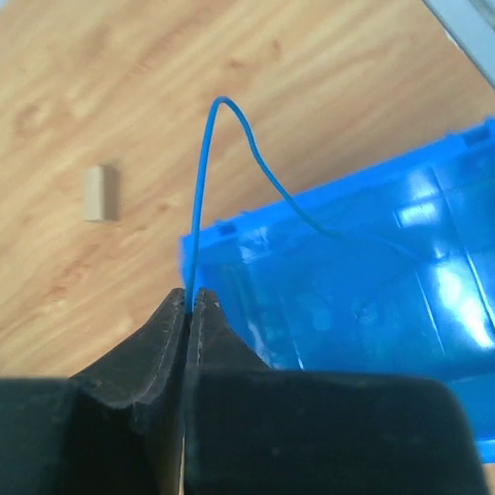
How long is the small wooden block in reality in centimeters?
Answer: 5.1cm.
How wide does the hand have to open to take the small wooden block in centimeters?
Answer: 3.1cm.
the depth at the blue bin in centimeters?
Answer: 30.2cm.
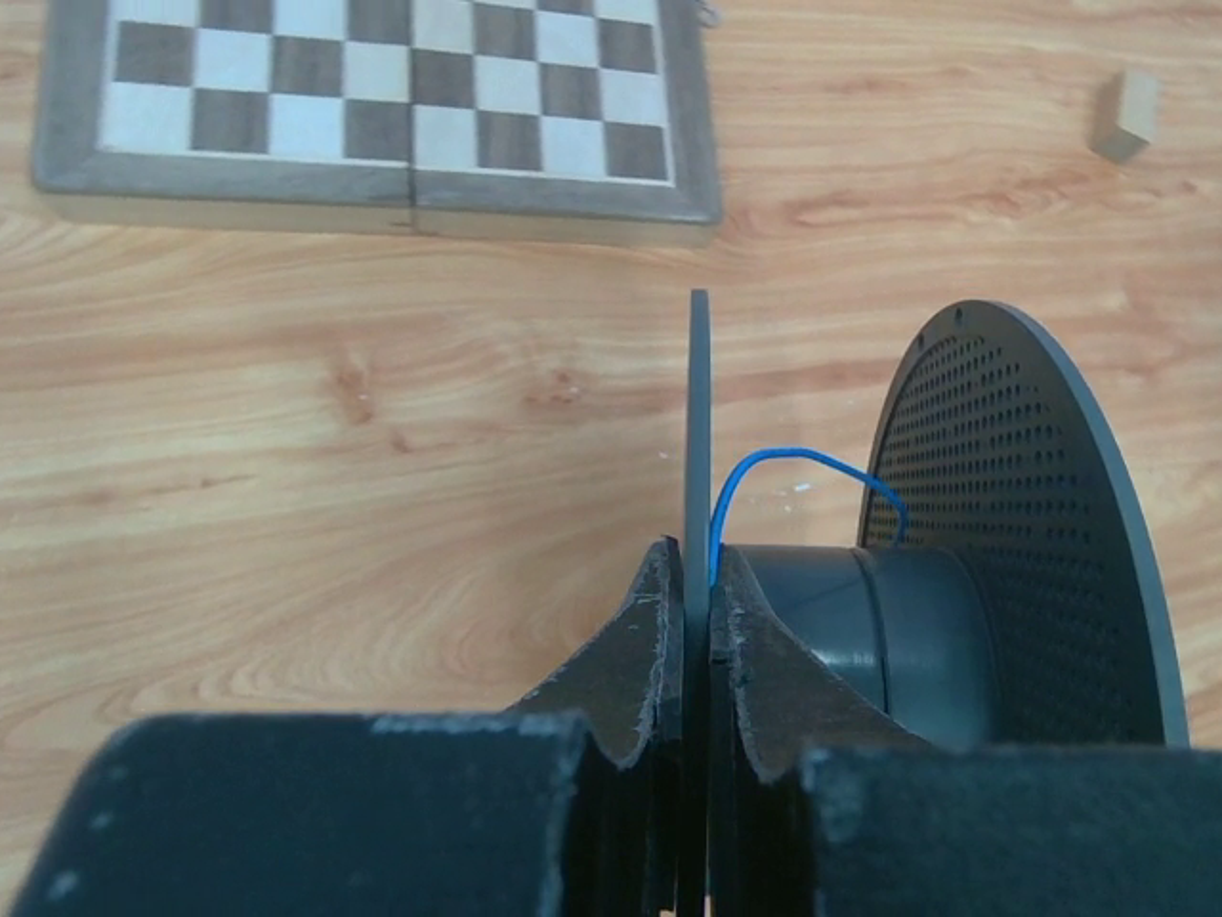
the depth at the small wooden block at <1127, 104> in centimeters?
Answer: 50.0cm.
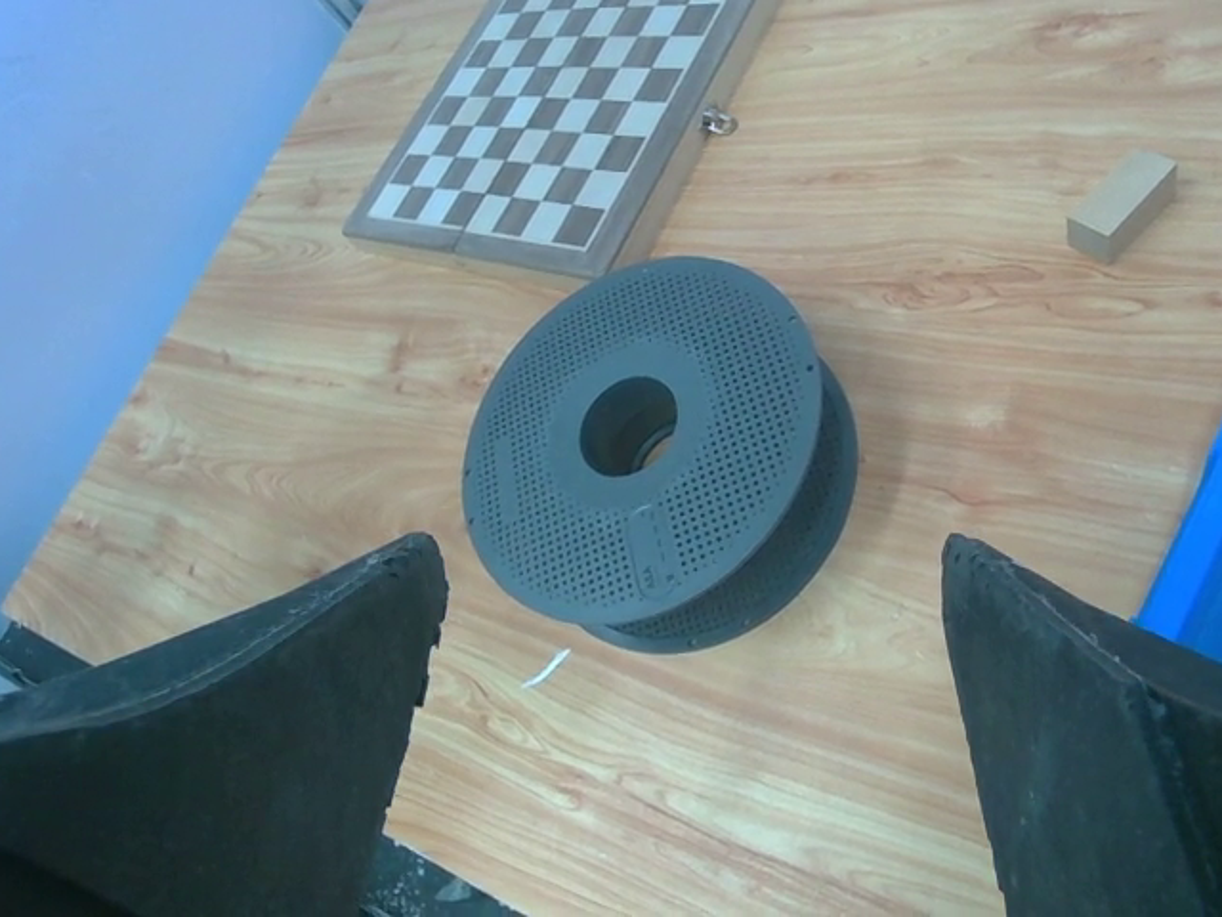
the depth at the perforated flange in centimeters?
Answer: 38.5cm.
